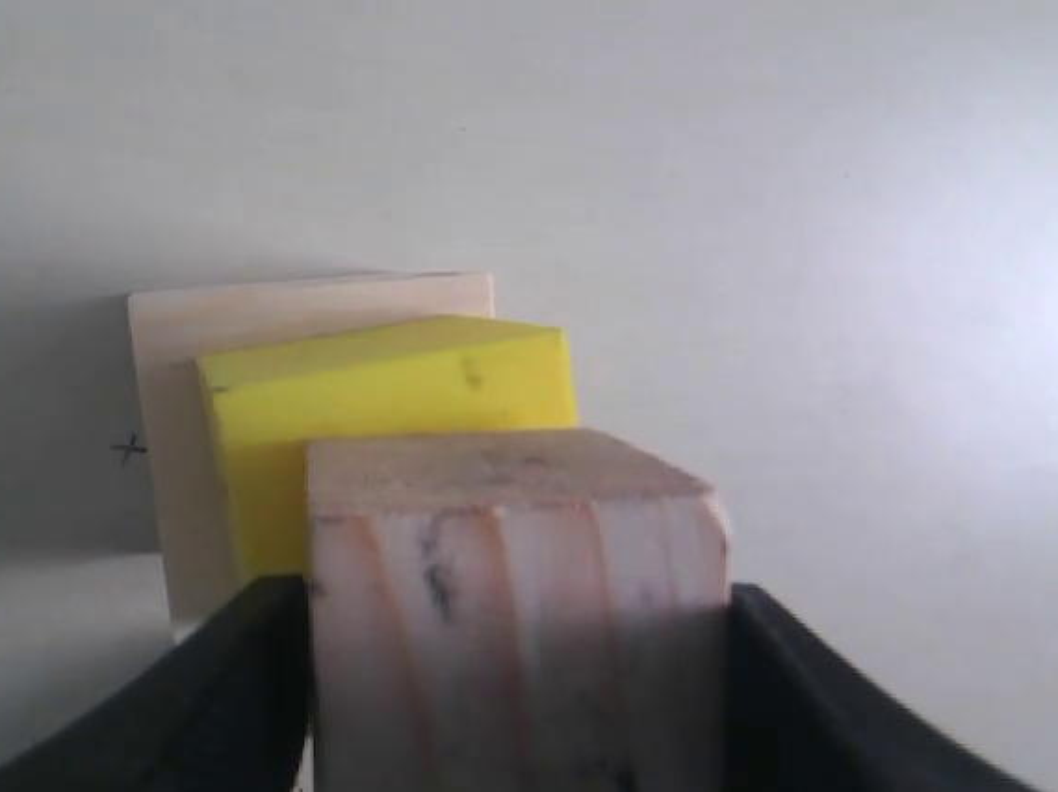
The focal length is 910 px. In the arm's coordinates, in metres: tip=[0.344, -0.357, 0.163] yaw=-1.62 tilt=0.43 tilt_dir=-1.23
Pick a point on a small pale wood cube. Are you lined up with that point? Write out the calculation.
Small pale wood cube: at (520, 588)
Where the gripper would land: (520, 647)
Gap right in the image ~ -0.006 m
Gap up in the image ~ 0.015 m
Image right, in the arm's axes = (cos(yaw), sin(yaw)) = (cos(-1.62), sin(-1.62)) = (-0.049, -0.999)
Image up, in the arm's axes = (-sin(yaw), cos(yaw)) = (0.999, -0.049)
Move = gap right * image right + gap up * image up = -0.006 * (-0.049, -0.999) + 0.015 * (0.999, -0.049) = (0.015, 0.005) m
New position = tip + move = (0.344, -0.357) + (0.015, 0.005) = (0.359, -0.352) m
Distance to move = sqrt(0.015**2 + 0.005**2) = 0.016 m
Lined up (within 0.02 m)? 0.016 < 0.02, so yes
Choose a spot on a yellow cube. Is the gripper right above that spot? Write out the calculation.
Yellow cube: at (433, 375)
Where the gripper would land: (520, 647)
Gap right in the image ~ 0.002 m
Gap up in the image ~ 0.030 m
Image right, in the arm's axes = (cos(yaw), sin(yaw)) = (cos(-1.62), sin(-1.62)) = (-0.049, -0.999)
Image up, in the arm's axes = (-sin(yaw), cos(yaw)) = (0.999, -0.049)
Move = gap right * image right + gap up * image up = 0.002 * (-0.049, -0.999) + 0.030 * (0.999, -0.049) = (0.030, -0.003) m
New position = tip + move = (0.344, -0.357) + (0.030, -0.003) = (0.374, -0.360) m
Distance to move = sqrt(0.030**2 + (-0.003)**2) = 0.030 m
Lined up (within 0.02 m)? 0.030 >= 0.02, so no
